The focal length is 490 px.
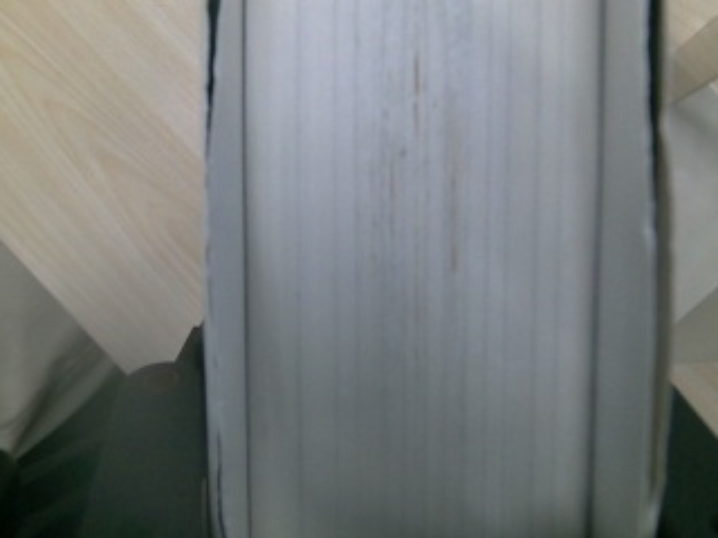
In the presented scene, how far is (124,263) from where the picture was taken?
24.7cm

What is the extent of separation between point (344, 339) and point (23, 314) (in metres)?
0.345

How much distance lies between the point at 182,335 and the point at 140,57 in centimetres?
14.9

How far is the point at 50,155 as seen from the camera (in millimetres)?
246

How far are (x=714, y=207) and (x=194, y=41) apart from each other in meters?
0.280

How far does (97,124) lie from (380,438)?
0.831ft

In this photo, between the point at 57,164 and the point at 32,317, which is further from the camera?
the point at 32,317

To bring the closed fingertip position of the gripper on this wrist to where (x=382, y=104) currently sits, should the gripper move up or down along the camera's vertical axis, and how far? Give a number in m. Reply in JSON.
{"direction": "up", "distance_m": 0.028}

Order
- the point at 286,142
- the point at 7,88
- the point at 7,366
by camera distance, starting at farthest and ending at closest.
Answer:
the point at 7,366, the point at 7,88, the point at 286,142

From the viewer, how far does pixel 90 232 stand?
0.809 ft

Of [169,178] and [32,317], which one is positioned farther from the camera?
[32,317]

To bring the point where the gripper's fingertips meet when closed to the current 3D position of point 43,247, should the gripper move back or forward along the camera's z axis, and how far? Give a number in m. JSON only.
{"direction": "forward", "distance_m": 0.133}

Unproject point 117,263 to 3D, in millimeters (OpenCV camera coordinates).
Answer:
(-128, -3, 247)

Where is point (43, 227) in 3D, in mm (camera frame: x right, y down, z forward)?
(-168, -22, 246)

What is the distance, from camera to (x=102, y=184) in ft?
0.810

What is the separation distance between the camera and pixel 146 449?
6.0 centimetres

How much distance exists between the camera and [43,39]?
24.7 cm

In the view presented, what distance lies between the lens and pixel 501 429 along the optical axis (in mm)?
62

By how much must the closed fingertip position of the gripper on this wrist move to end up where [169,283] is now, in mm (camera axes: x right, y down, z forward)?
(-99, -1, 136)

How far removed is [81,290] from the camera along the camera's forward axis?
0.808ft

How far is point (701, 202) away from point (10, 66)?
36.8cm

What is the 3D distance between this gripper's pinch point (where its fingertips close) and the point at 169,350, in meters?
0.171

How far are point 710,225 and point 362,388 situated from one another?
26.7cm

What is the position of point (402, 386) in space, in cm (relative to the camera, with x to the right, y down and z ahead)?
(0.5, 1.5, 6.1)

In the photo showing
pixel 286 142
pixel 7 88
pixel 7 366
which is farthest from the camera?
pixel 7 366

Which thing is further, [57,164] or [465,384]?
[57,164]

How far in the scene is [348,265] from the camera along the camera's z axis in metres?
0.060
